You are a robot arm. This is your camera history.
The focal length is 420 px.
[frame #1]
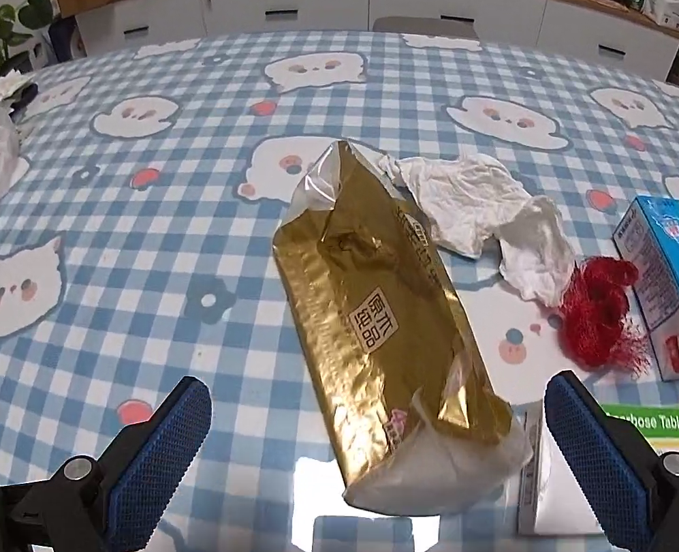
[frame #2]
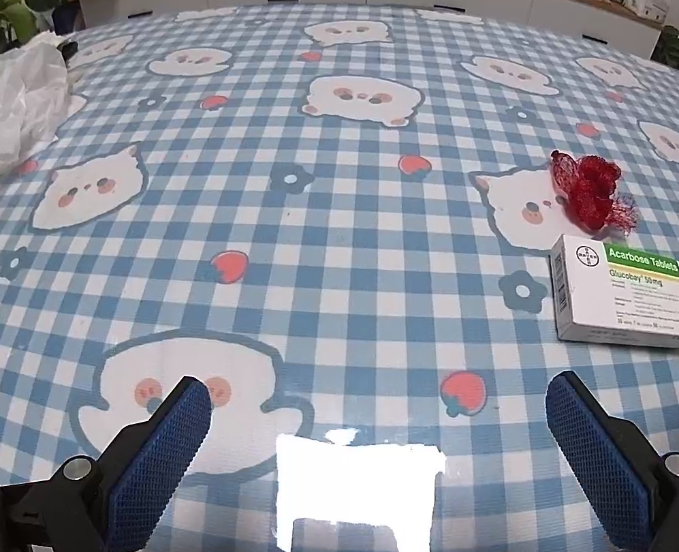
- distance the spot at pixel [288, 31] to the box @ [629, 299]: 441 mm.
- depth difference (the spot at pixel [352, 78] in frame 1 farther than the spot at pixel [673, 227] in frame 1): 170 mm.
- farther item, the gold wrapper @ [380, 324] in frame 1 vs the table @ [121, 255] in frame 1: The table.
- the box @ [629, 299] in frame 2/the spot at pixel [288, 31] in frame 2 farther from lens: The spot at pixel [288, 31] in frame 2.
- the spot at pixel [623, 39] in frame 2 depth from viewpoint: 1124 mm.
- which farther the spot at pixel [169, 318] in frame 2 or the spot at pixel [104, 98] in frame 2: The spot at pixel [104, 98] in frame 2.
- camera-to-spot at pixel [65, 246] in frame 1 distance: 255 mm.
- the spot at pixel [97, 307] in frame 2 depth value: 219 mm.
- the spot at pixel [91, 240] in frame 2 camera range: 248 mm.
